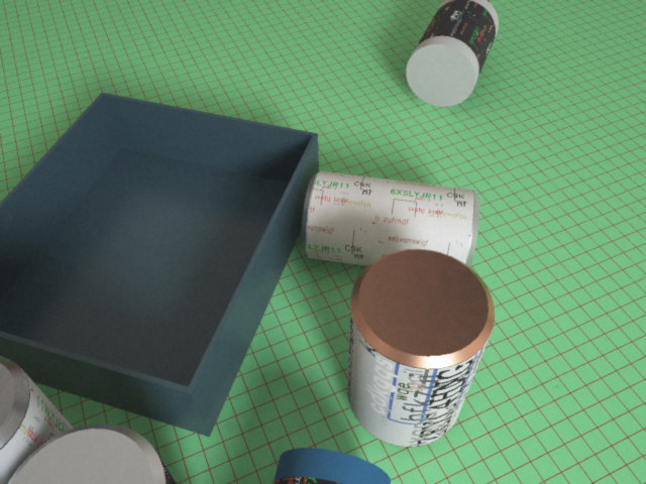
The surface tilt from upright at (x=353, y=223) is 44 deg.
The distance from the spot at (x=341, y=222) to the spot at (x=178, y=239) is 14 cm.
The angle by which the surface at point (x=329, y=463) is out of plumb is 88 deg.
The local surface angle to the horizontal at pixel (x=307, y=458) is 25 deg.
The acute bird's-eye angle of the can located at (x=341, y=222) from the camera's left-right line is 11 deg.
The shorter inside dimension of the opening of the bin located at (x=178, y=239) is 19 cm.
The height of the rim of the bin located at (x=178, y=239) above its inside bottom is 6 cm.
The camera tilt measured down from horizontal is 50 deg.
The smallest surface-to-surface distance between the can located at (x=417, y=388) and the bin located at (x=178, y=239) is 7 cm.
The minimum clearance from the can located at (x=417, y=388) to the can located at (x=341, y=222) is 5 cm.
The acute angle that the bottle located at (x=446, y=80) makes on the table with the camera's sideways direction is 67 deg.
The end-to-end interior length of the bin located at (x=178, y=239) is 22 cm.
